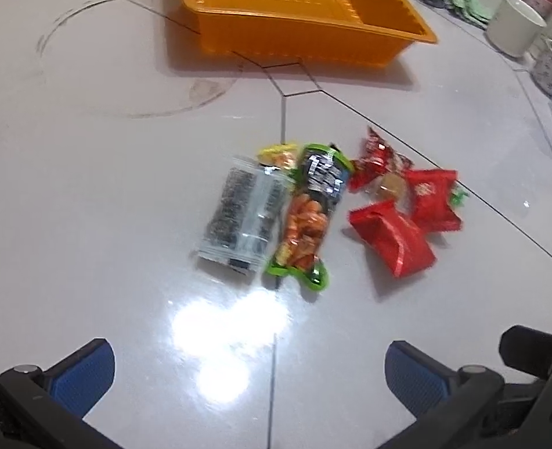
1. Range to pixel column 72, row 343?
24.4cm
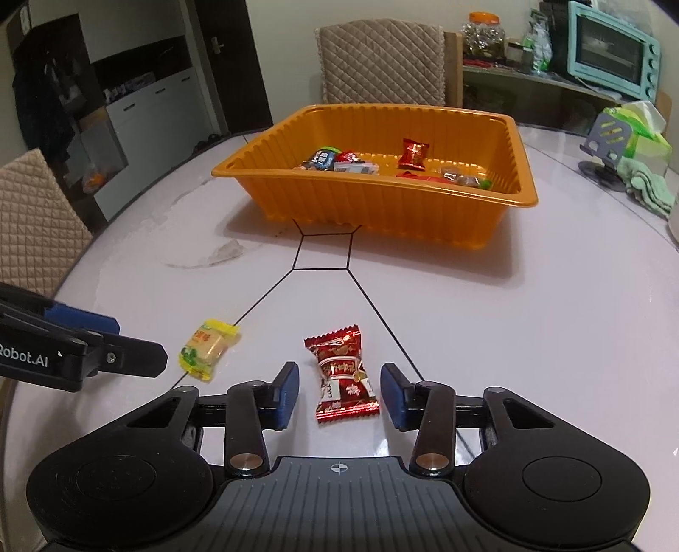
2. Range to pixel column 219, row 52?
218.4cm
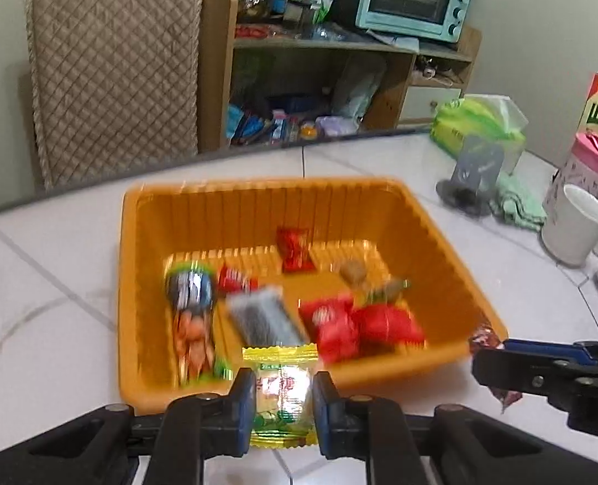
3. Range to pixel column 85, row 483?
5.5cm
